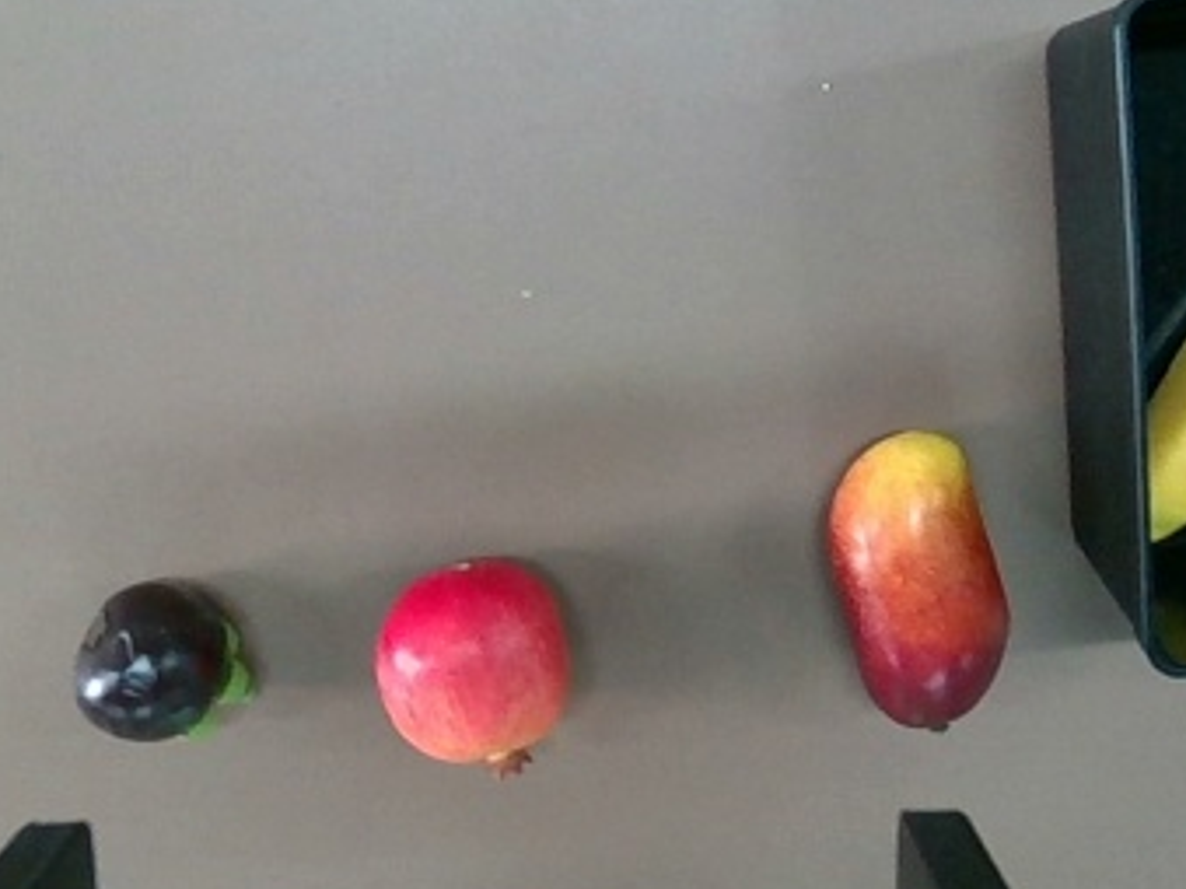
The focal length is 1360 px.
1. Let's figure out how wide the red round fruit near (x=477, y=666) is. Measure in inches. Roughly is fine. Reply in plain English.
A grasp on the red round fruit near (x=477, y=666) requires a jaw opening of about 3 in.
